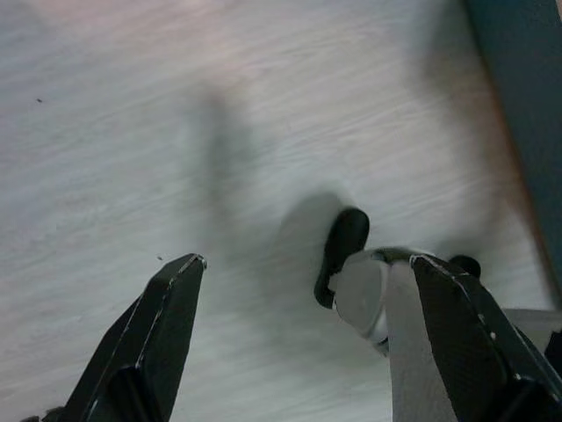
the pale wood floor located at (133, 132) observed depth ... 66.2 cm.
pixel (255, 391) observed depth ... 67.4 cm.
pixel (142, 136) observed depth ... 66.1 cm.
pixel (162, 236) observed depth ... 64.4 cm.
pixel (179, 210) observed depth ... 64.5 cm.
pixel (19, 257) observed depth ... 65.2 cm.
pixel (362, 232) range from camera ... 59.9 cm.
